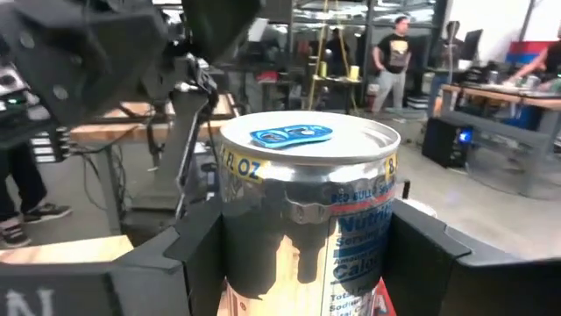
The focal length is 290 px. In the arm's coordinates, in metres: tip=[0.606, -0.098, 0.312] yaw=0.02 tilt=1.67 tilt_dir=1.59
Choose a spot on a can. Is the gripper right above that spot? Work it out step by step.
Can: pixel (308, 192)
Spot straight below the gripper: (305, 203)
Error right in the image ≈ -0.003 m
Error up in the image ≈ -0.040 m, ignoring height (the point only appears above the landing spot because of the viewpoint)
Image right, in the arm's axes = (cos(yaw), sin(yaw)) = (cos(0.02), sin(0.02)) = (1.000, 0.020)
Image up, in the arm's axes = (-sin(yaw), cos(yaw)) = (-0.020, 1.000)
Move = error right · image right + error up · image up = -0.003 · (1.000, 0.020) + (-0.040) · (-0.020, 1.000) = (-0.002, -0.040) m
New position = tip + move = (0.606, -0.098) + (-0.002, -0.040) = (0.604, -0.138) m
Distance to move = √((-0.002)² + (-0.040)²) = 0.040 m
Lined up (within 0.02 m)? 0.040 ≥ 0.02, so no
